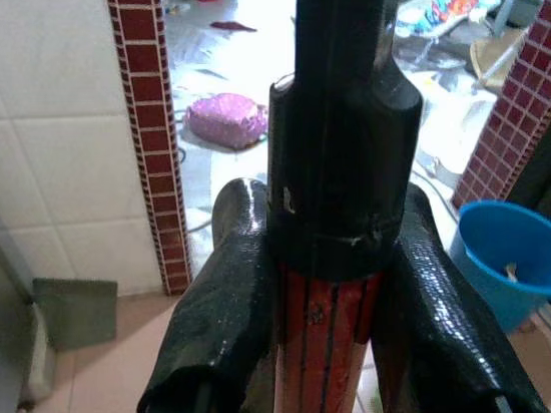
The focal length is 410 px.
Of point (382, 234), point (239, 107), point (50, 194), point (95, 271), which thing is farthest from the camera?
point (239, 107)

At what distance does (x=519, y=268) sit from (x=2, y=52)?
1.159m

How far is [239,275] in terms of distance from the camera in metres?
0.064

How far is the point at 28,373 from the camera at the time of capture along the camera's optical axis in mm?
829

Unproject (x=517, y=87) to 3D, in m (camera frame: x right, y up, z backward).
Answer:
(0.618, 0.303, -1.014)

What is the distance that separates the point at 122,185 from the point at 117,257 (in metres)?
0.206

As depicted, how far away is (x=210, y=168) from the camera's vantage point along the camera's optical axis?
1371mm

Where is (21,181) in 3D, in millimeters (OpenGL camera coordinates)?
(-470, 46, -771)

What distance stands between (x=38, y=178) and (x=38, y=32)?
0.284 metres

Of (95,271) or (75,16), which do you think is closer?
(75,16)

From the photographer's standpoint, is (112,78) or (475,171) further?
(475,171)

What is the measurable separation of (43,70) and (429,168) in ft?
4.005

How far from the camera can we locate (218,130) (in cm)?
142.7

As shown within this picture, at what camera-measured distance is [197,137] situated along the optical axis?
4.918 ft

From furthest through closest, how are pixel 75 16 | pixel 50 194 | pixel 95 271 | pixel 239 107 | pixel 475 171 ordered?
pixel 239 107
pixel 475 171
pixel 95 271
pixel 50 194
pixel 75 16

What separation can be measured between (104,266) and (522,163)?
1.058m

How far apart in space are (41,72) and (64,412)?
0.637 meters

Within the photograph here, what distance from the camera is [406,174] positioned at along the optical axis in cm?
6.1

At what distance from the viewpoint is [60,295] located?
93.7cm

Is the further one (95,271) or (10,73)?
(95,271)

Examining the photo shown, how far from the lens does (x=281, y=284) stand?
0.074 meters

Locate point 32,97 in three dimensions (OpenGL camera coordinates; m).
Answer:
(-0.389, 0.174, -0.664)

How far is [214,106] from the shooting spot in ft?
4.727
